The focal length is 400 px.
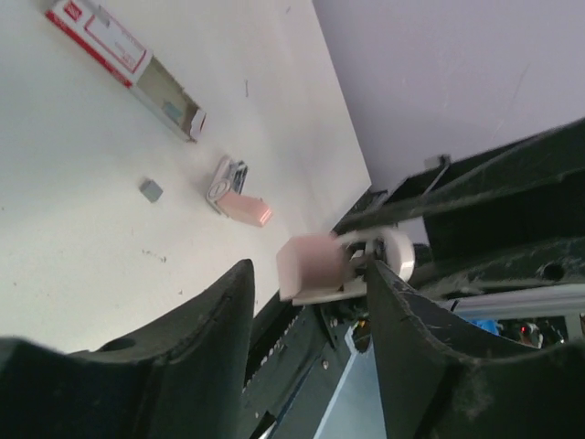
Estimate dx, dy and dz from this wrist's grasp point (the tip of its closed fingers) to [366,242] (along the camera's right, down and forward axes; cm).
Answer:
(2.2, -0.9, 0.7)

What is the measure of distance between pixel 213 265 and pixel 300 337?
5.94 inches

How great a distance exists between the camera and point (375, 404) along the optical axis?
578mm

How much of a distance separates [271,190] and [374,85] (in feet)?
1.319

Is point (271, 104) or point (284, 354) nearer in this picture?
point (284, 354)

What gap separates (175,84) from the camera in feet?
1.173

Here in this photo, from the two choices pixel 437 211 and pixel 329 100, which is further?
pixel 329 100

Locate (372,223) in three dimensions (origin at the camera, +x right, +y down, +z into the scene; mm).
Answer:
(32, 2, 157)

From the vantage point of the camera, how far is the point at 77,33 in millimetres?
281

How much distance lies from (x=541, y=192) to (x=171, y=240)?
0.868 feet

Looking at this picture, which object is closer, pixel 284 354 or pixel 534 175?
pixel 534 175

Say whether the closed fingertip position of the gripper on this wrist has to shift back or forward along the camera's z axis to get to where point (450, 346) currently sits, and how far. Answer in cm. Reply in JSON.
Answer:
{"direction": "back", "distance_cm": 8.1}

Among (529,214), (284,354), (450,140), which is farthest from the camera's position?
(450,140)

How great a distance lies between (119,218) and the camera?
0.293 meters

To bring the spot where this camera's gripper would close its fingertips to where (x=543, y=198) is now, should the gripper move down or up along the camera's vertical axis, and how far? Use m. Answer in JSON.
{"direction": "up", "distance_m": 0.029}

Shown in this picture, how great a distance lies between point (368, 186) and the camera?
75.6 centimetres

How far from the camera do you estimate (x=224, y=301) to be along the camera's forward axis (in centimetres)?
10.1

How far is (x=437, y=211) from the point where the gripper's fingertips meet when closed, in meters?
0.059

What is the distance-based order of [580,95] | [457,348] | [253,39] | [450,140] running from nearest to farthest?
[457,348]
[253,39]
[580,95]
[450,140]

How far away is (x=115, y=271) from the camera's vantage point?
0.924 ft

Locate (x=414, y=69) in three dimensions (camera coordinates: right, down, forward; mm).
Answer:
(223, -274, 707)

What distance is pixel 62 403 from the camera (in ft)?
0.135

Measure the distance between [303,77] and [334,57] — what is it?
194 mm

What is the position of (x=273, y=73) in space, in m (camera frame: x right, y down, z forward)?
(-0.024, -0.192, 0.524)

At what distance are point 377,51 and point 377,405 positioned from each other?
0.608 meters

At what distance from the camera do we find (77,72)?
0.943ft

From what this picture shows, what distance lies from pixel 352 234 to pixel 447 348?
0.309 ft
